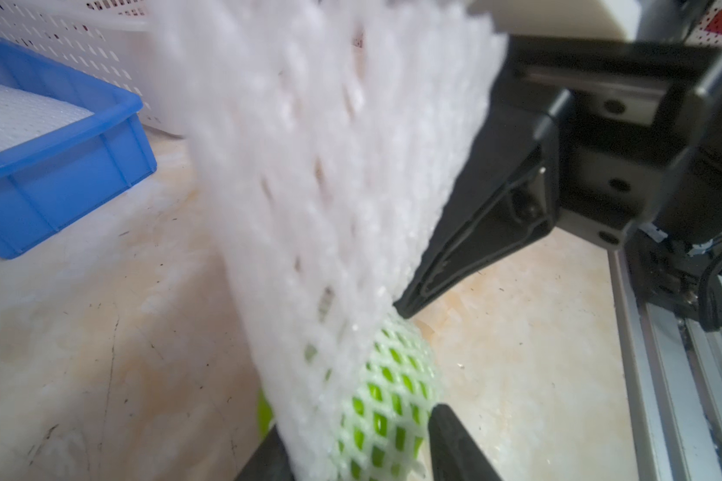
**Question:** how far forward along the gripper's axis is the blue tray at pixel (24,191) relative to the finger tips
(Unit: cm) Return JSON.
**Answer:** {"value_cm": 12.0}

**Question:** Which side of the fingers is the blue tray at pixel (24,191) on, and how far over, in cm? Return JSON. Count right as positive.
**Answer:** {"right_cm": -21.6}

